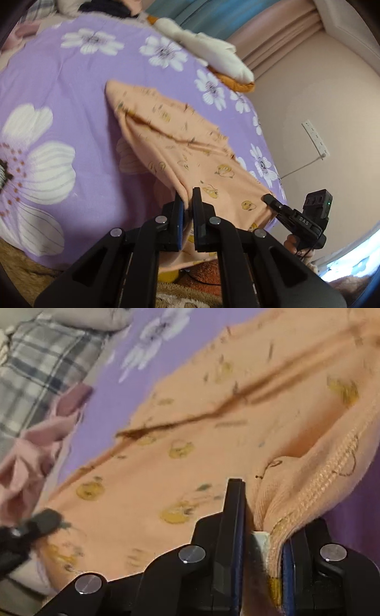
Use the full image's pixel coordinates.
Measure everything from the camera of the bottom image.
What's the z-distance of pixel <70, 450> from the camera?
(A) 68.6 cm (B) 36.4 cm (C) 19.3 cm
A
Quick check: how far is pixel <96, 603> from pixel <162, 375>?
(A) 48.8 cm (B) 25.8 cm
A
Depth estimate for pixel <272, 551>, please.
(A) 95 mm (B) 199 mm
A
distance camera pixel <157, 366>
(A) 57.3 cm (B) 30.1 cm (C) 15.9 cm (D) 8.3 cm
A
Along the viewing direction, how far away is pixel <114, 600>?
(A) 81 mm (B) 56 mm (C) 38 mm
A
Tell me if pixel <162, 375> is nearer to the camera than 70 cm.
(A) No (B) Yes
B
